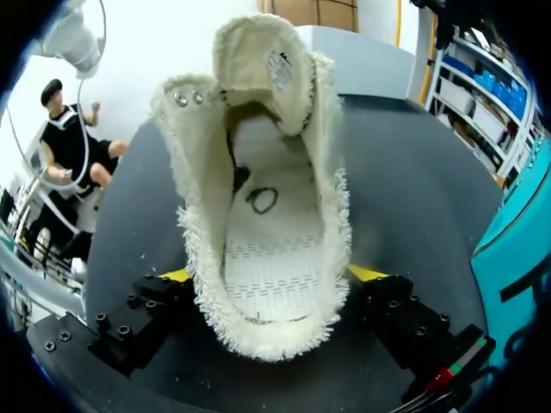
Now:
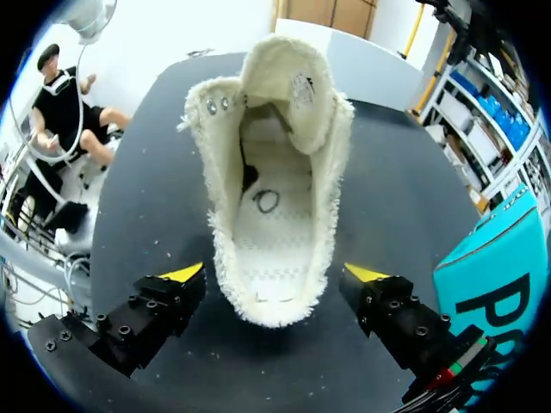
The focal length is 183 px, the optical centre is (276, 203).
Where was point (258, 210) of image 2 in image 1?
[253, 211]
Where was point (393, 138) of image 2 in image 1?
[398, 125]
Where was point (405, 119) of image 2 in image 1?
[408, 106]
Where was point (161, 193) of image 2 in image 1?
[153, 206]
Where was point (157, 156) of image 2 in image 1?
[152, 172]
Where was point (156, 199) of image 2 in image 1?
[148, 213]
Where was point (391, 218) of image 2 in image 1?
[413, 204]
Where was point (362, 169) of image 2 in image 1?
[371, 157]
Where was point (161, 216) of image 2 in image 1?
[152, 229]
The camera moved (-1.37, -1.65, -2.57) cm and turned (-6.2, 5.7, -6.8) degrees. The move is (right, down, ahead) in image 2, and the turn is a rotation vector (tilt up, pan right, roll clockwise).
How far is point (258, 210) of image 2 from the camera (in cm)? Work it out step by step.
Same point in image 1: (253, 211)
Lens distortion: small
With the camera's turn undone = (253, 211) rotated by (6.2, -5.7, 6.8) degrees = (235, 187)
Parallax in x = 235 - 258 = -23 px
Pixels from centre = 235 - 276 = -41 px
Depth = (focal length * move right - pixels from centre * move ahead) / parallax = (183 * (-1.37) - (-41) * (-2.57)) / (-23) = (-250.71 - 105.37) / (-23) = -356.08 / (-23) = 15.5 cm
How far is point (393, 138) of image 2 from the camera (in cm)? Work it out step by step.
Same point in image 1: (398, 125)
Lens distortion: too large to triangulate
Depth by eye: about 26.9 cm
